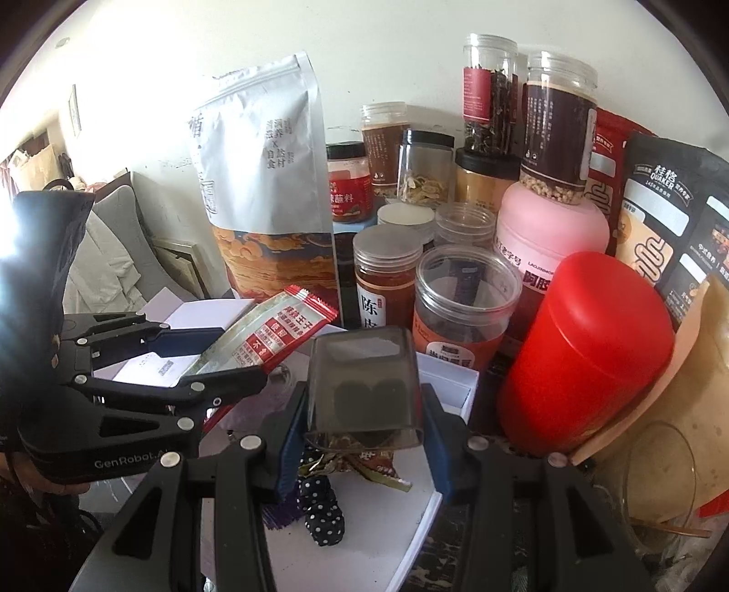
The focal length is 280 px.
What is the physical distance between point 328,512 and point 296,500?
30 mm

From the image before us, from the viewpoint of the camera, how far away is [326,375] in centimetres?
11.0

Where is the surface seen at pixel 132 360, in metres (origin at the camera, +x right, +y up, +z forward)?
(-0.331, -0.067, 0.300)

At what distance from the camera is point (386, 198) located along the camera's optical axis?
12.93 inches

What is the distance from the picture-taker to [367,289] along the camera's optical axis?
24.1 cm

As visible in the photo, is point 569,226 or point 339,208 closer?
point 569,226

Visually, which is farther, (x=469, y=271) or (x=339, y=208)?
(x=339, y=208)

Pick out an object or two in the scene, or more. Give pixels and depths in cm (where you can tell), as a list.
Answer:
- glass bowl (661, 482)
- smoky translucent case (364, 383): 10.6 cm
- wrapper (368, 465): 16.5 cm
- packet (273, 333): 17.1 cm

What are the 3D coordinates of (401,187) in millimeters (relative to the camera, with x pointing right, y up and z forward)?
(43, 141, 286)

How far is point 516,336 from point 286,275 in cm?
22.6

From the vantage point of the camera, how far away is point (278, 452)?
7.6 centimetres

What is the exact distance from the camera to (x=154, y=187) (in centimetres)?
66.4

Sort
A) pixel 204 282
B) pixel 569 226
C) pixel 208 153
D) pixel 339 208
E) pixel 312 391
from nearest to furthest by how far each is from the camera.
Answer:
pixel 312 391
pixel 569 226
pixel 208 153
pixel 339 208
pixel 204 282

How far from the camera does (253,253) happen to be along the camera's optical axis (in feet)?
0.81

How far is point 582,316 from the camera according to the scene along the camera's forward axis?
0.389ft

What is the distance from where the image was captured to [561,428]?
0.15 m

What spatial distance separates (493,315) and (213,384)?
18.1cm

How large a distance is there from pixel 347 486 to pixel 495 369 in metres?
0.18
